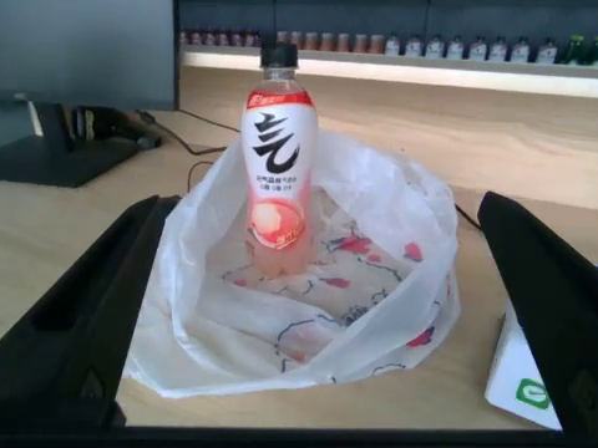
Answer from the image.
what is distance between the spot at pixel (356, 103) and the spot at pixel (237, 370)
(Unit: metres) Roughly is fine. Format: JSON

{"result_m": 0.47}

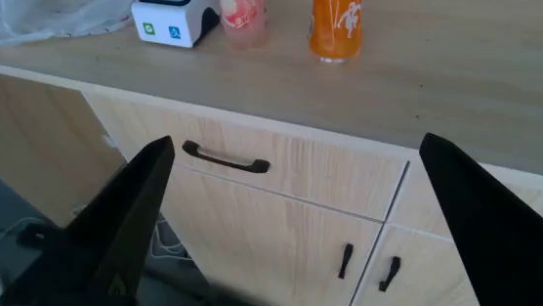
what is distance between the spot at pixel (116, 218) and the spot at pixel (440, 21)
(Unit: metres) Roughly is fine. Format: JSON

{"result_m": 0.53}

